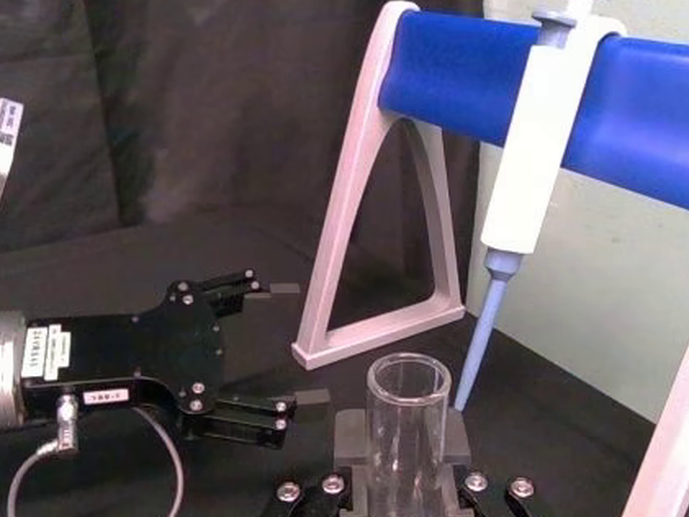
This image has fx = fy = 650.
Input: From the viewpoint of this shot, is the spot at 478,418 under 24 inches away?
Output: Yes
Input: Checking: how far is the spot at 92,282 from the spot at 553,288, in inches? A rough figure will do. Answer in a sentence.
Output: From the spot at 92,282 to the spot at 553,288 it is 24 inches.
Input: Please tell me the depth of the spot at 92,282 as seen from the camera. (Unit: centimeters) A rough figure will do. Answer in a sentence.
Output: The z-distance from the camera to the spot at 92,282 is 64 centimeters.
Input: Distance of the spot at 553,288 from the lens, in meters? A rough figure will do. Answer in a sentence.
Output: The spot at 553,288 appears at a camera distance of 0.90 meters.
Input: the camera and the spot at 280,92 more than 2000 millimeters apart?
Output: No
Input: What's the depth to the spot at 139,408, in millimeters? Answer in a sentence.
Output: The camera is separated from the spot at 139,408 by 347 millimeters.
